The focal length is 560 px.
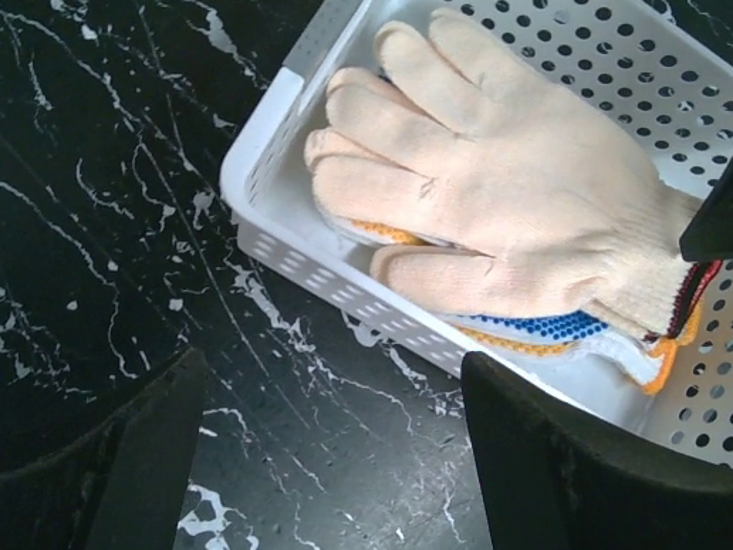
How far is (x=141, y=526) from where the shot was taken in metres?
0.098

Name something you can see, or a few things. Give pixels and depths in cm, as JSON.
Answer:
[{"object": "cream glove", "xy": [503, 176], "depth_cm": 28.6}]

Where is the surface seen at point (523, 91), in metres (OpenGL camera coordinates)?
(0.080, 0.094, -0.293)

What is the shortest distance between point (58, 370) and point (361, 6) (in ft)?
0.728

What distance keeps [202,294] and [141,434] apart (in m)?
0.189

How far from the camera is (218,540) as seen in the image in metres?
0.260

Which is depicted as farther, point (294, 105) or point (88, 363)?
point (88, 363)

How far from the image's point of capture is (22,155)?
0.268m

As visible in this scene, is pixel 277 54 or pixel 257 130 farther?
pixel 277 54

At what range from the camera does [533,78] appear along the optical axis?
0.296m

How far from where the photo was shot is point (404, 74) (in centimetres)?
28.1

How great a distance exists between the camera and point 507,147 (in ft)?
0.942

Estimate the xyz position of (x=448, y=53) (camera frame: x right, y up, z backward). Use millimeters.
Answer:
(42, 114, -294)

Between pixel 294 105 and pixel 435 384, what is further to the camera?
pixel 435 384

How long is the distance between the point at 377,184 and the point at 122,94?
14.5 centimetres

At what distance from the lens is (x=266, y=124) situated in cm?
22.1

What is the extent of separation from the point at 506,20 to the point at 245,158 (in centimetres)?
20.1

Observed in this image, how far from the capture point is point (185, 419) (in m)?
0.127
